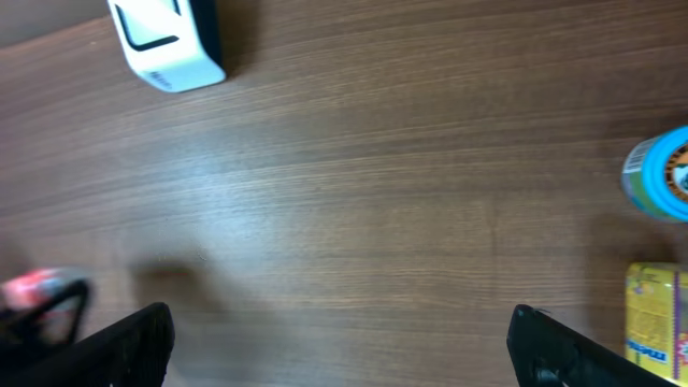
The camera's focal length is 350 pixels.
What is the lateral distance, with direction, from the gripper tips to the yellow container at (656, 280)? Measure in centimetres. Tell me briefly. -> Something like 22.2cm right.
What is the lateral distance, with direction, from the gripper tips to the teal-lidded can at (656, 166)? Measure in centimetres. Tell me briefly. -> Something like 23.4cm right.
distance camera the teal-lidded can at (656, 166)
Measure in centimetres. Tell me briefly. -> Depth: 25.8cm.
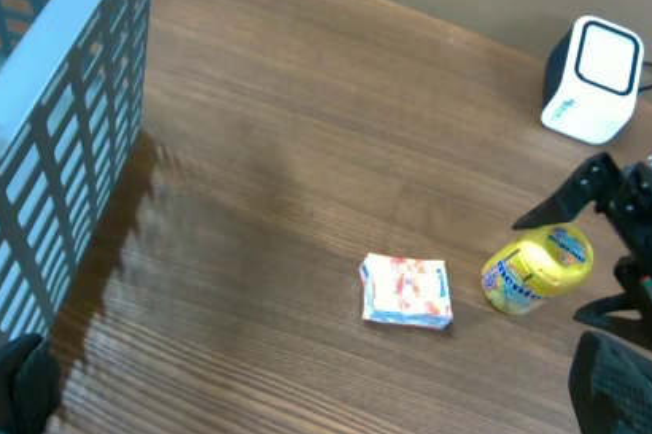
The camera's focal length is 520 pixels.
What is the lateral distance, with direction, from the gripper tips to the yellow container at (541, 266)? Measure in centimetres. Tell me briefly. -> Something like 17.7cm right.
distance camera the yellow container at (541, 266)
Measure in centimetres. Tell me briefly. -> Depth: 40.0cm.
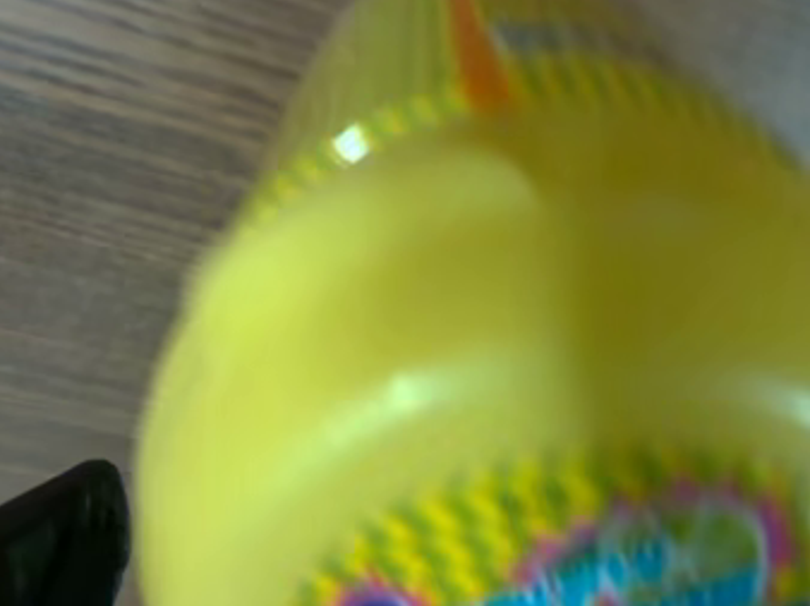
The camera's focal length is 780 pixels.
What is the lateral distance, with direction, from the gripper tips to the yellow container at (559, 413)? Measure in centimetres. Tell me briefly. -> Something like 0.5cm right.
distance camera the yellow container at (559, 413)
Measure in centimetres. Tell me briefly. -> Depth: 6.5cm.
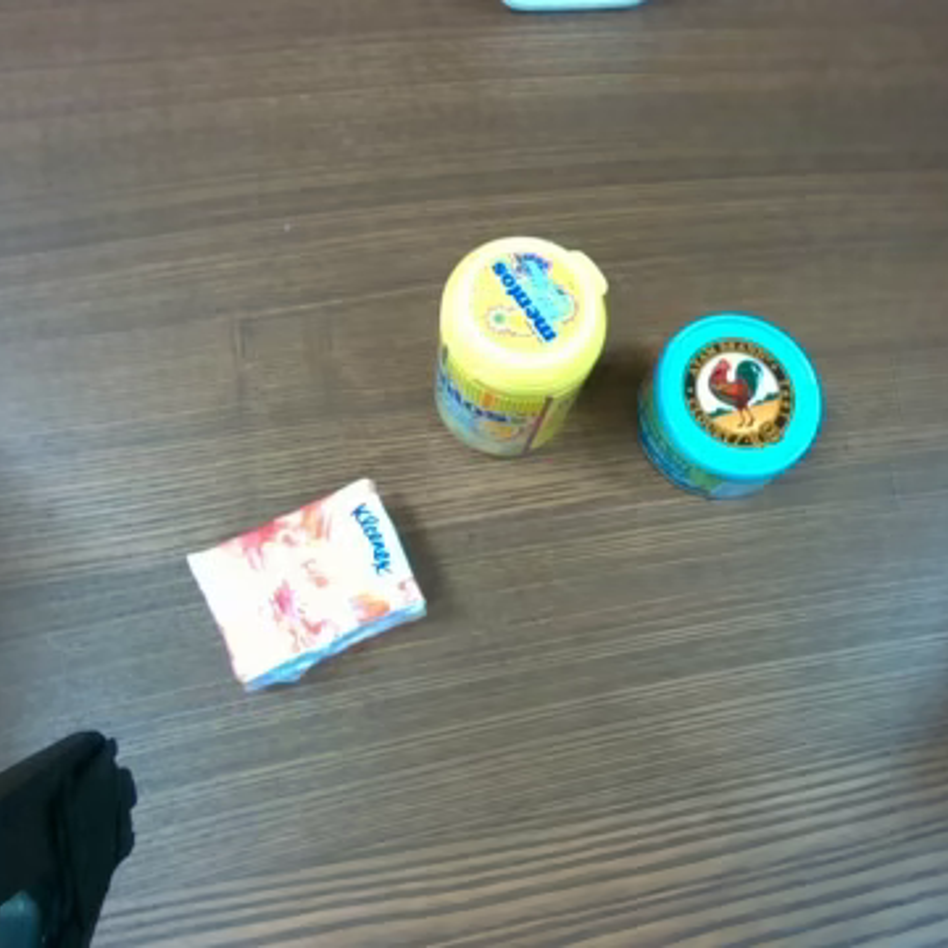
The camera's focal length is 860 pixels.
What is the lateral distance, with direction, from the gripper tips to the container at (527, 288)? Measure in centimetres. Tell me briefly. -> Something like 0.9cm left.
distance camera the container at (527, 288)
Measure in centimetres. Tell me briefly. -> Depth: 28.5cm.
